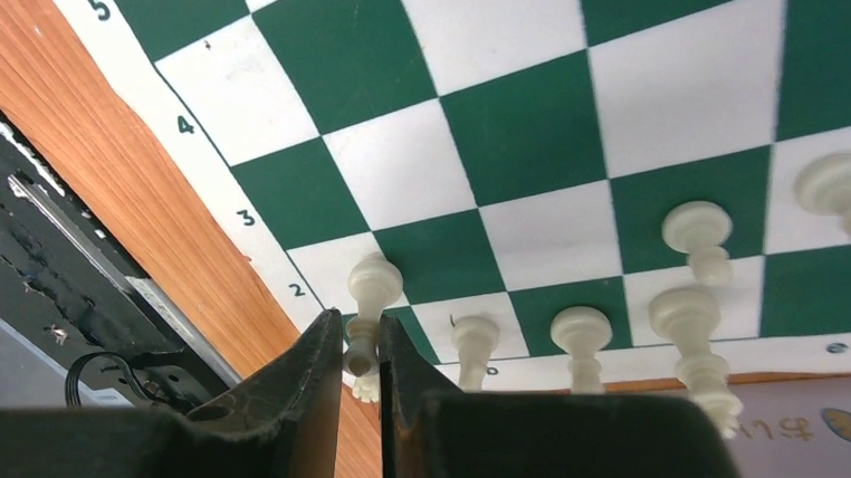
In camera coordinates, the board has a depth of 13 cm.
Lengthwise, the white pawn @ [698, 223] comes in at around 2 cm.
